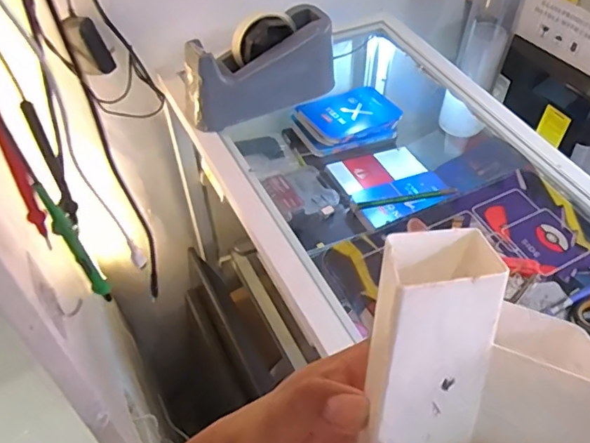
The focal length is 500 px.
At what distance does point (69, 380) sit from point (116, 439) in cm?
8.3

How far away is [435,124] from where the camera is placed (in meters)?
0.978

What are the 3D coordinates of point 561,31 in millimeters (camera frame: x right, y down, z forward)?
(455, -323, 805)

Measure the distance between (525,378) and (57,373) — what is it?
33.3 centimetres

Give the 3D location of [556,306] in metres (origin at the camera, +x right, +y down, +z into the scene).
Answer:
(0.249, 0.080, 0.456)

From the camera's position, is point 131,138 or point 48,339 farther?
point 131,138

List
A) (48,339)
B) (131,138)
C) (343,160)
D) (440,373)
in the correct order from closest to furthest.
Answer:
(440,373) → (48,339) → (131,138) → (343,160)

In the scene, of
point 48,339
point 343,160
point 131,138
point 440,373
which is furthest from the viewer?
point 343,160

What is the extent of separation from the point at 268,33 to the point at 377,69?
1.114 feet

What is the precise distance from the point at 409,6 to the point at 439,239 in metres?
0.806

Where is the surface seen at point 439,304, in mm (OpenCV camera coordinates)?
(57, 32, 193)

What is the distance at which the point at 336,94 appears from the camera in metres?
0.935

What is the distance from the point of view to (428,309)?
7.52 inches

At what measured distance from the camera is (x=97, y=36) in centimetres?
69.0

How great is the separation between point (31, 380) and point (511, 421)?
2.472 feet

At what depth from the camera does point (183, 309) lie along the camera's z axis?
1.143 meters

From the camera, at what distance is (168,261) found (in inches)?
40.93

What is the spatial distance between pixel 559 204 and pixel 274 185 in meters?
0.433

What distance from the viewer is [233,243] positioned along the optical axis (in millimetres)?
1087

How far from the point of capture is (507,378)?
216 mm

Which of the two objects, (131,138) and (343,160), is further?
(343,160)

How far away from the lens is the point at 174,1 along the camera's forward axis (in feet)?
2.354
